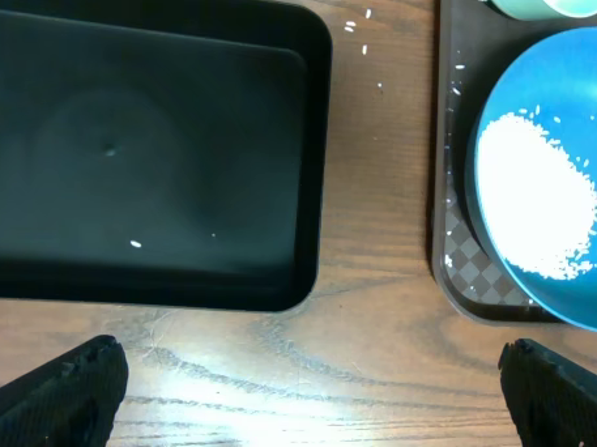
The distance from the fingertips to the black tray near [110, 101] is 9.5 in.
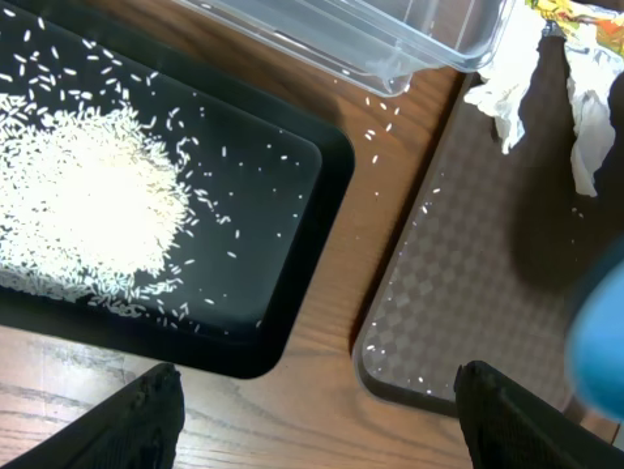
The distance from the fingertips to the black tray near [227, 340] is 9.6 in.
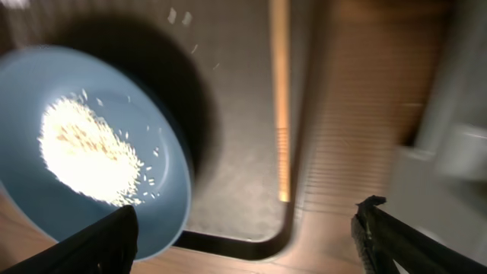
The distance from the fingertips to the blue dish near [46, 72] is 8.6 in.
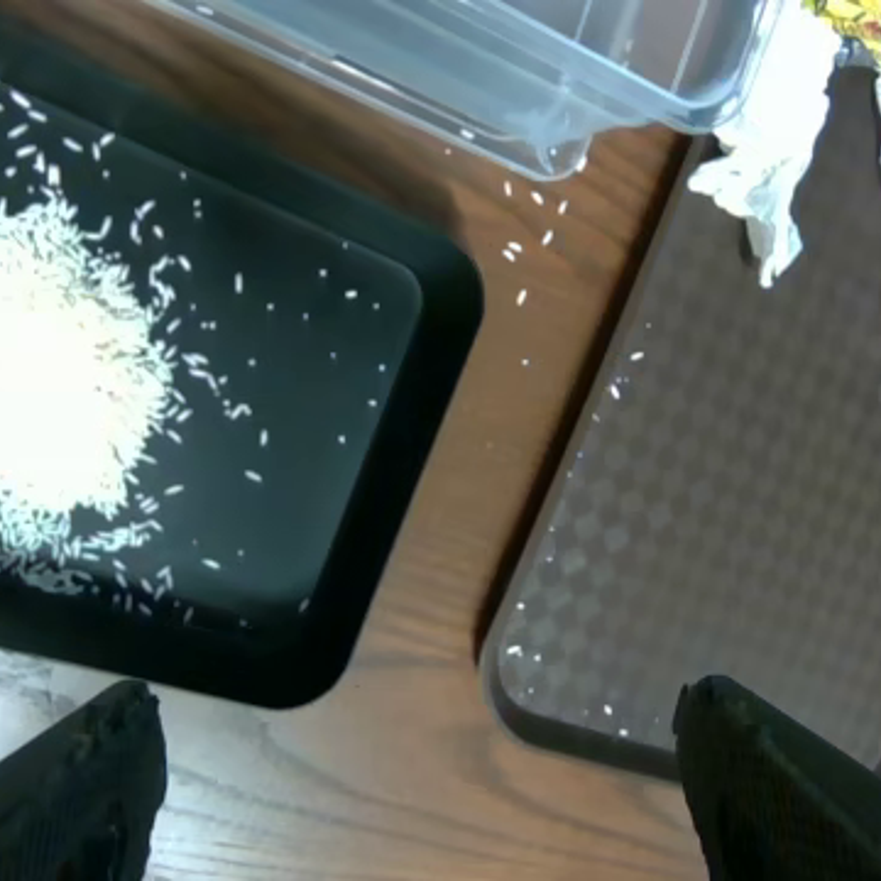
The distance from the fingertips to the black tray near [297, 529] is 9.2 in.
